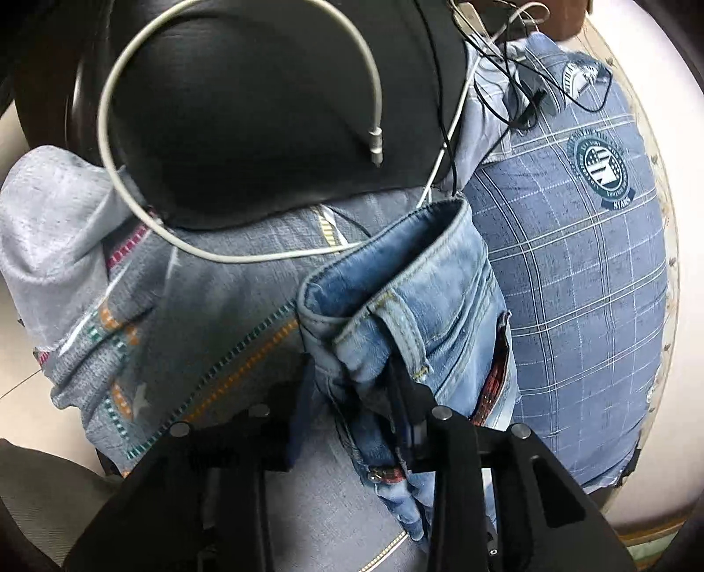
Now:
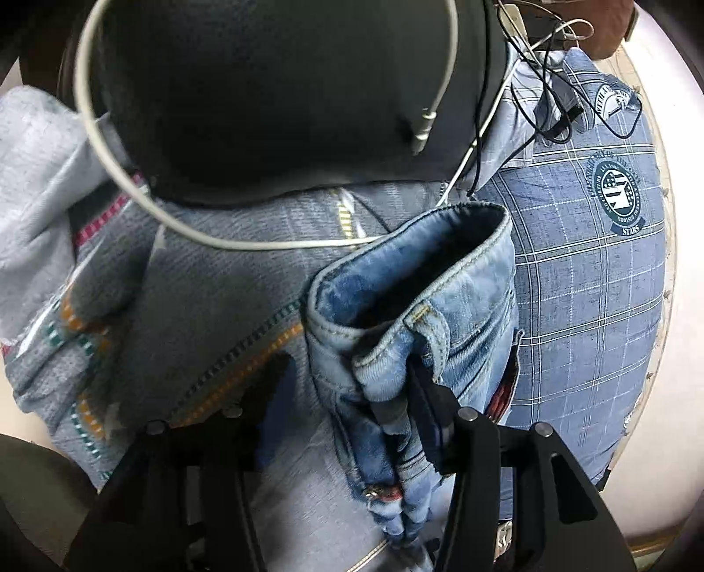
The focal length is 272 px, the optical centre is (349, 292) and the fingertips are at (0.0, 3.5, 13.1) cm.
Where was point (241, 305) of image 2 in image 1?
[242, 307]
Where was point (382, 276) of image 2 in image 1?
[364, 275]
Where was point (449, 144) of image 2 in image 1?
[418, 151]
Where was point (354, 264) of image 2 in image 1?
[337, 267]
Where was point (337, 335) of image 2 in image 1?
[321, 324]
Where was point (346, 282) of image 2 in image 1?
[332, 283]
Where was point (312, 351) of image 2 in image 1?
[306, 341]
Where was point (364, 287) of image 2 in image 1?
[348, 286]
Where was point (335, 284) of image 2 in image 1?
[321, 285]
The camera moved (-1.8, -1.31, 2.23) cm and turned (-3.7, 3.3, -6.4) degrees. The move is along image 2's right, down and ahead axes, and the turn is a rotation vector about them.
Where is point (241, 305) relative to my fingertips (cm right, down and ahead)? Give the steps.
In image 1: (242, 307)
Lens distortion: small
With the camera's turn undone = (242, 307) rotated by (3.7, -3.3, 6.4) degrees = (223, 276)
Disparity in y = 276 - 305 = -29 px
Pixels from centre = 276 - 292 = -16 px
Depth = (focal length × move down - pixels from centre × move ahead) / disparity = (272 × (-1.31) - (-16) × 2.23) / (-29) = (-356.32 - (-35.68)) / (-29) = -320.64 / (-29) = 11.1 cm
Right of the camera ≈ -4.6 cm
Down from the camera ≈ 0.6 cm
From the fingertips = (right, down, depth) - fingertips = (-4.6, 0.6, 11.1) - (0.0, 3.5, 13.1) = (-4.6, -2.9, -2.0) cm
Would closing now pinch that exact spot? no
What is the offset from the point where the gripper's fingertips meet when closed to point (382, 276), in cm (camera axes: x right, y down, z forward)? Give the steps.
In image 1: (364, 275)
Lens distortion: small
With the camera's turn undone = (364, 275) rotated by (3.7, -3.3, 6.4) degrees = (351, 258)
Disparity in x = 351 - 382 = -31 px
Pixels from centre = 351 - 349 = 2 px
Depth = (focal length × move right - pixels from centre × move ahead) / disparity = (272 × (-1.8) - 2 × 2.23) / (-31) = (-489.6 - 4.46) / (-31) = -494.06 / (-31) = 15.9 cm
Right of the camera = (x - centre x) × depth / focal length = (382 - 349) × 15.9 / 272 = 1.9 cm
Down from the camera = (y - centre y) × depth / focal length = (276 - 292) × 15.9 / 272 = -0.9 cm
From the fingertips = (right, down, depth) - fingertips = (1.9, -0.9, 15.9) - (0.0, 3.5, 13.1) = (1.9, -4.4, 2.8) cm
Would closing now pinch that exact spot? no
